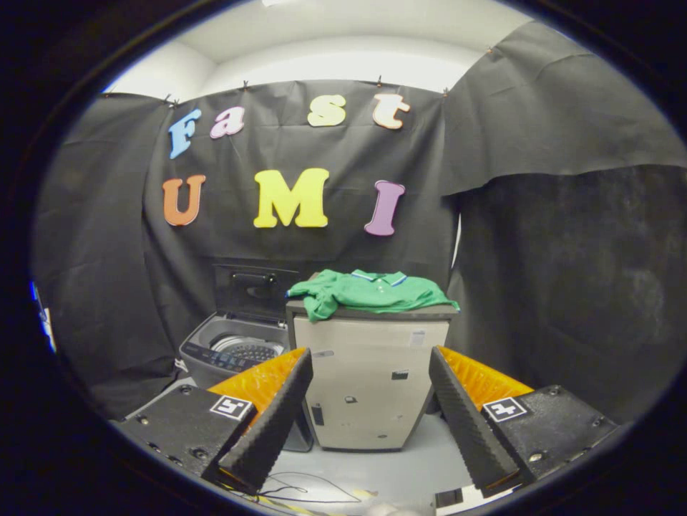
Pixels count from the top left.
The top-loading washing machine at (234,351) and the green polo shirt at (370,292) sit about 560 mm from each other.
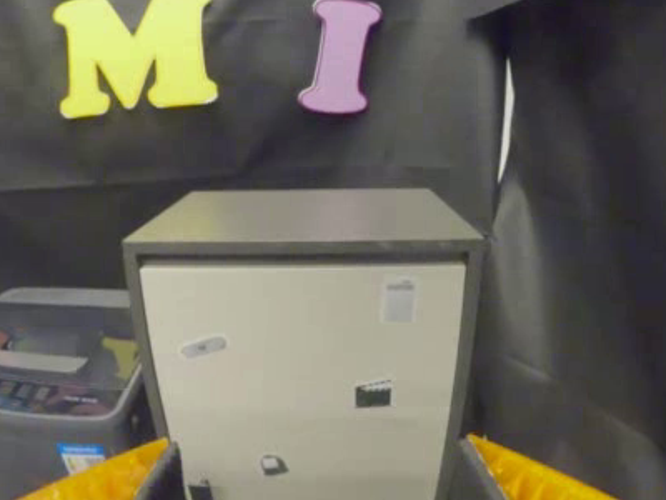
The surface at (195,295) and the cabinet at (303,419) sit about 214 mm from each other.
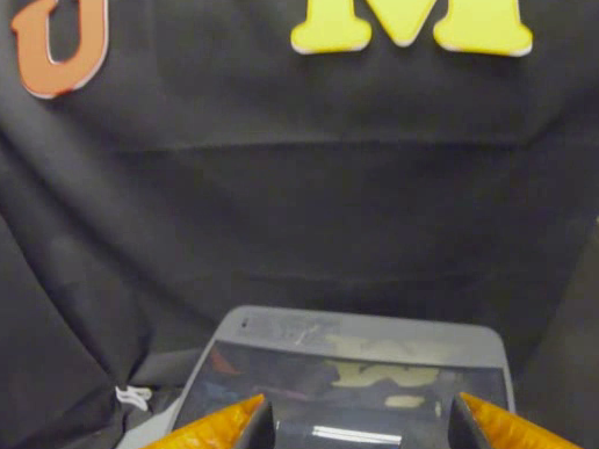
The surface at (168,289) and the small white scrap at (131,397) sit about 510 mm from each other.
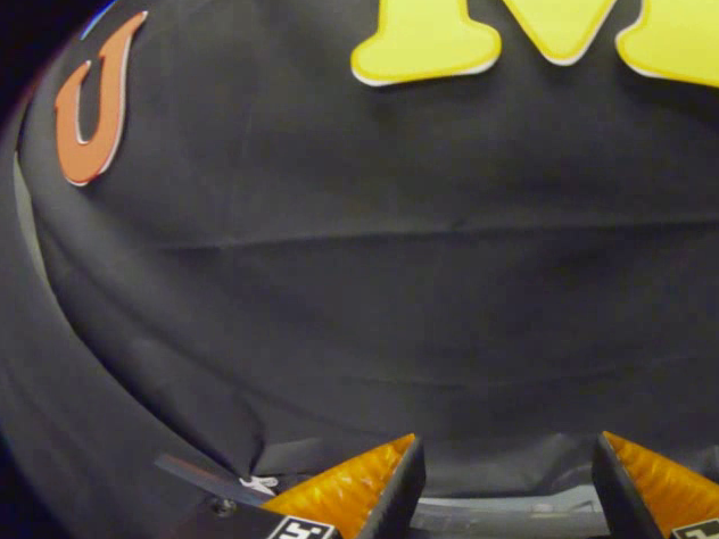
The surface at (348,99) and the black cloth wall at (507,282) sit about 256 mm from each other.
